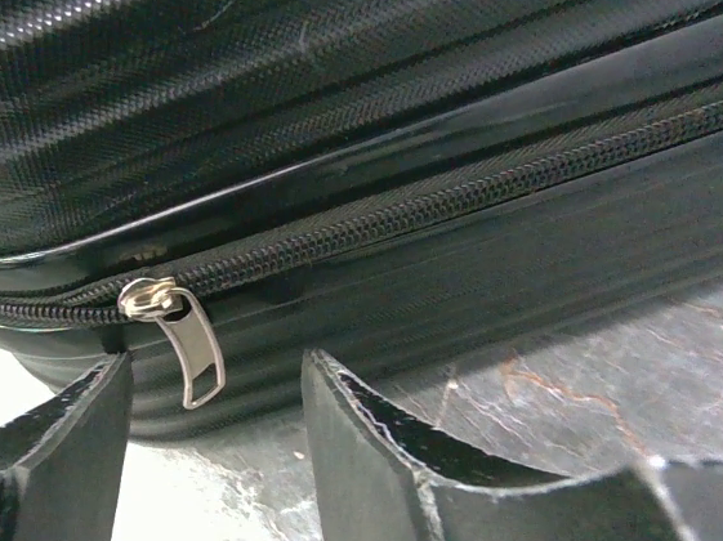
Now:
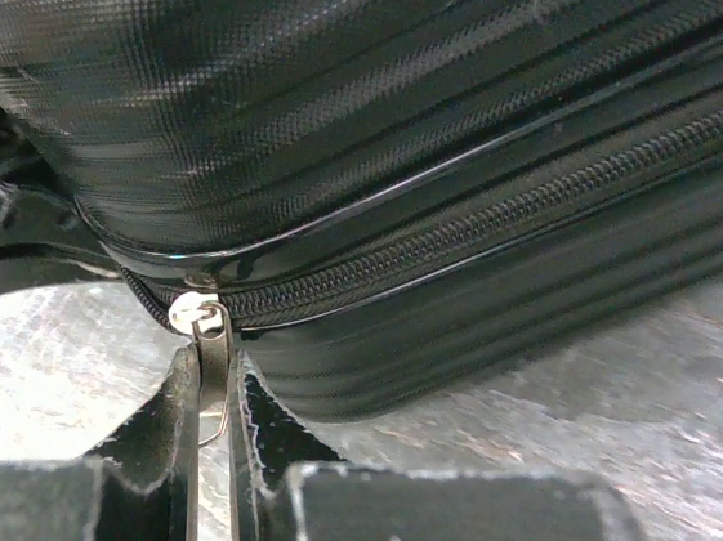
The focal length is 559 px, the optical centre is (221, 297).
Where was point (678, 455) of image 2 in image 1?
[222, 498]
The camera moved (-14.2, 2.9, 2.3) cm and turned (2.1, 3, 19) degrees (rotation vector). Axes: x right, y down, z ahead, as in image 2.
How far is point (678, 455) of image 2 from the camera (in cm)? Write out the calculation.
Same point in image 1: (222, 498)
Lens distortion: small
With the camera's turn undone = (222, 498) rotated by (-2.1, -3, -19) degrees = (263, 514)
Disparity in x = 263 - 678 = -415 px
Pixels from centre = 263 - 221 = 42 px
Depth = (focal length × move right - pixels from centre × move ahead) / disparity = (559 × (-14.2) - 42 × 2.3) / (-415) = (-7937.8 - 96.6) / (-415) = -8034.4 / (-415) = 19.4 cm
